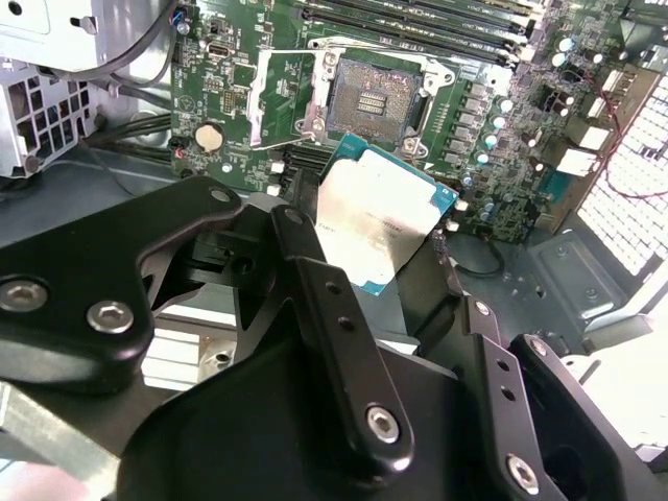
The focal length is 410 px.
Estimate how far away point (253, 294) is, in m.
0.112
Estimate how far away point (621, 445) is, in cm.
8.8
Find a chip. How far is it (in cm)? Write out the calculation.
Pixel: (372, 99)
Opposite edges: (331, 94), (411, 109)
Span in the image = √((411 - 331)² + (109 - 94)²) = 81 px
Physical span ≈ 5.8 cm
Depth = focal length · physical span / span in the image = 410 · 5.8 / 81 = 29.4 cm
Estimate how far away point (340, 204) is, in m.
0.141
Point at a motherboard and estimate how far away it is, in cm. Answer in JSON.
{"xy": [476, 91], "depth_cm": 28.5}
